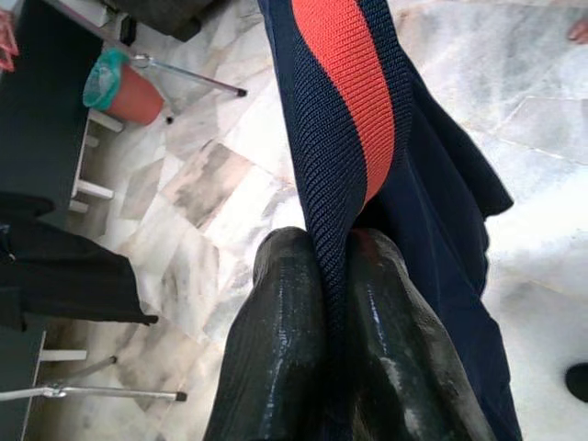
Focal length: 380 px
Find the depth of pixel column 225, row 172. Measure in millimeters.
1253
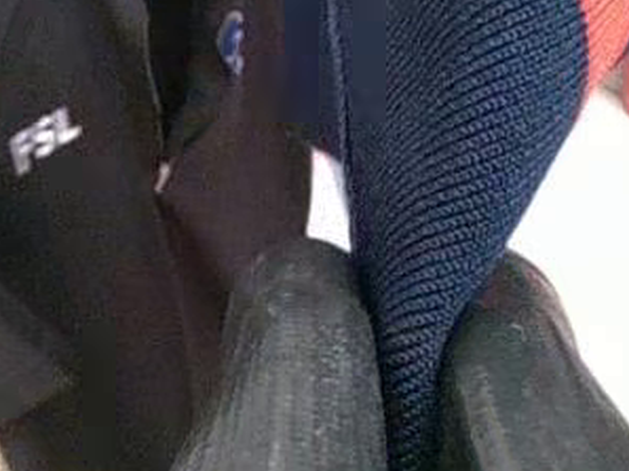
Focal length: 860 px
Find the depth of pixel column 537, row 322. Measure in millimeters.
69
